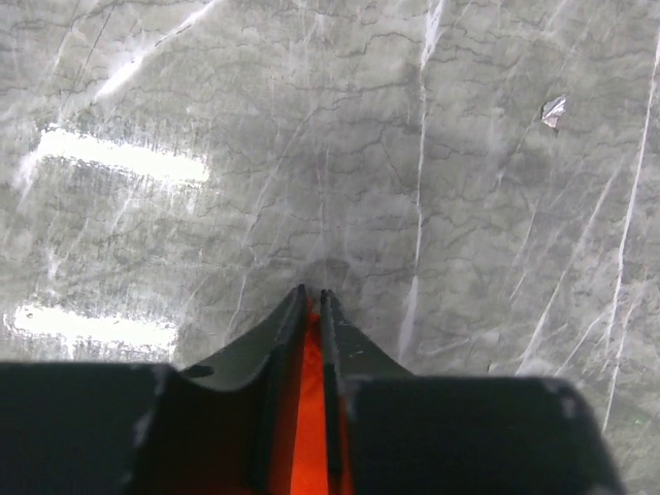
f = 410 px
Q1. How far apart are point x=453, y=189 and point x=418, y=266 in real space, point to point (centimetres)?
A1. 3.3cm.

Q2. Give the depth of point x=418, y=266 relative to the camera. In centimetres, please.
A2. 16.0cm.

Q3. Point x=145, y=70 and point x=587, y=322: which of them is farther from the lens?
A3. Point x=587, y=322.

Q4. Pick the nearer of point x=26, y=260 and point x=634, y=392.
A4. Point x=26, y=260.

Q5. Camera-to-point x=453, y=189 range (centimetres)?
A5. 15.7cm.

